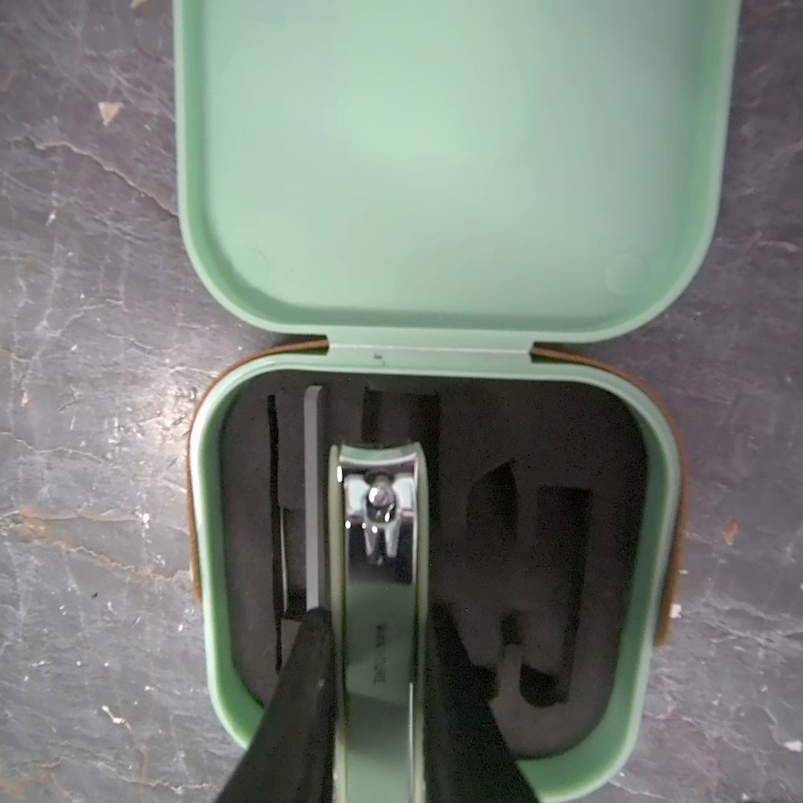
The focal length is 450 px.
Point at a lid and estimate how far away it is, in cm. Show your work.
Location: (448, 165)
Edge pixels: (180, 172), (720, 172)
Span in the image = 720 − 180 = 540 px
Actual span ≈ 12.2 cm
Depth = focal length × actual span / span in the image = 450 × 12.2 / 540 = 10.2 cm
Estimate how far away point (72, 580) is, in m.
0.139
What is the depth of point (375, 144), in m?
0.102
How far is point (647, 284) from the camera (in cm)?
10.5
